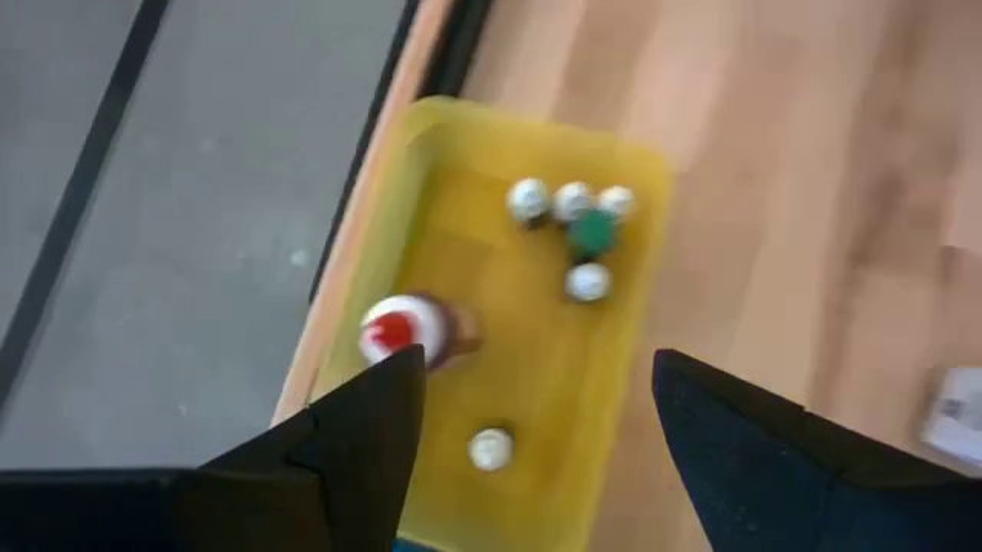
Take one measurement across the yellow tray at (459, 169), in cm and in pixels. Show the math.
Real size ≈ 15.3 cm
Edge pixels: (339, 296), (629, 368)
Apparent size = sqrt((629 - 339)^2 + (368 - 296)^2) = 299 px
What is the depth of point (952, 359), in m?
0.252
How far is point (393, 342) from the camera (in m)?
0.175
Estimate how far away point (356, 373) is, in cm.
25.5
